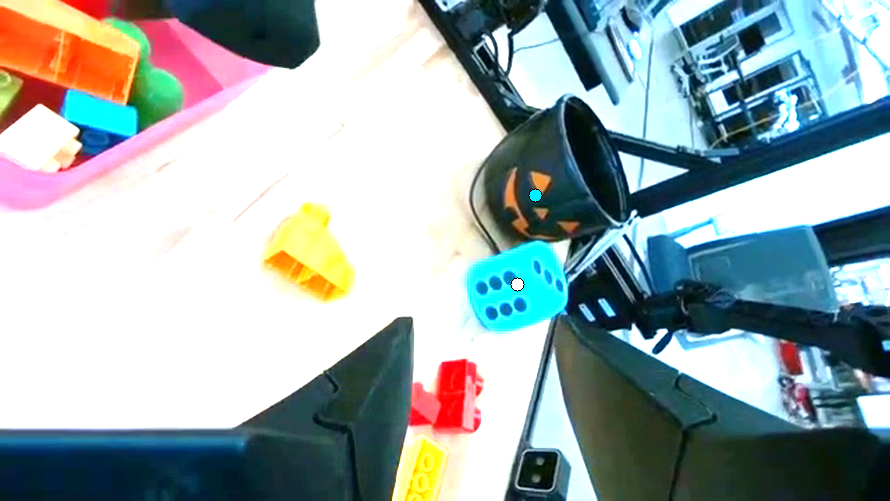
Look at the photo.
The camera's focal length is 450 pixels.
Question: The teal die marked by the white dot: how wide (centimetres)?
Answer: Maybe 7.9 centimetres.

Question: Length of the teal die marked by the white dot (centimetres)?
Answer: 11.1 centimetres.

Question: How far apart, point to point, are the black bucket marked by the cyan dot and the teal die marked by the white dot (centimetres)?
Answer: Roughly 12.1 centimetres.

